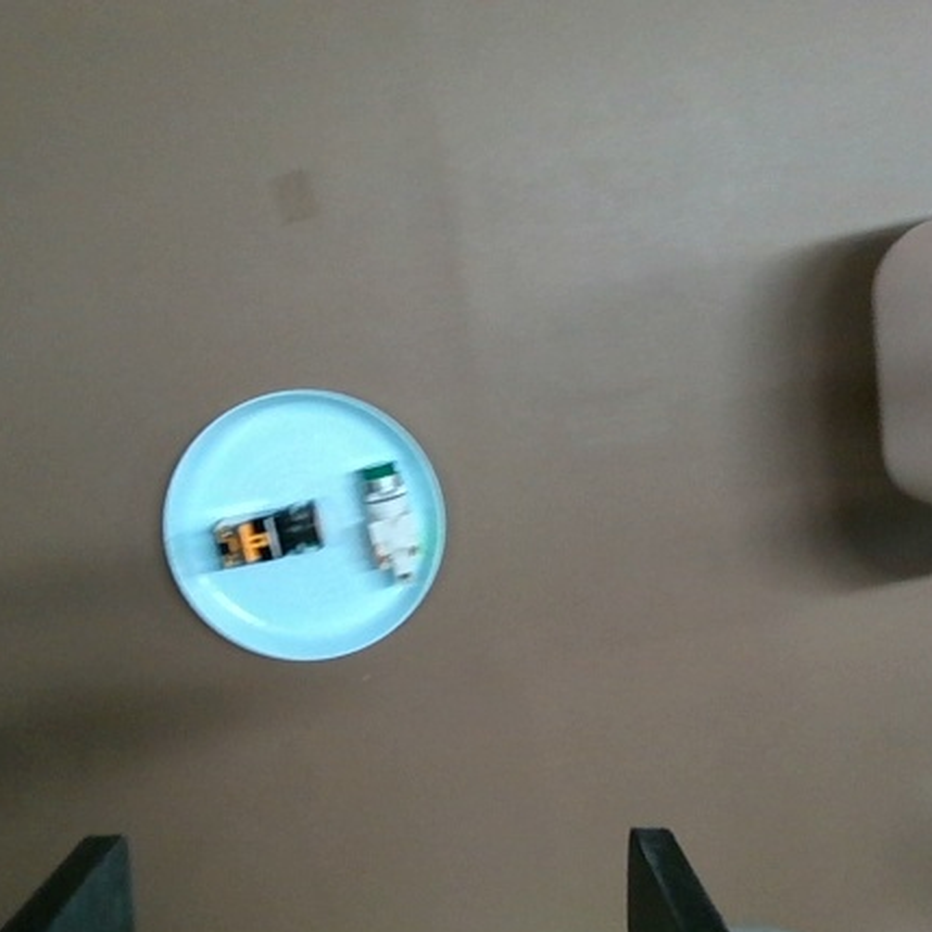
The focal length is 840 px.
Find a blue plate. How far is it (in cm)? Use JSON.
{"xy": [290, 446], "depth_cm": 56.7}
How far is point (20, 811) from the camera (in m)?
0.603
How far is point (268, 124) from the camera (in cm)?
52.9
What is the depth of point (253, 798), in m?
0.618
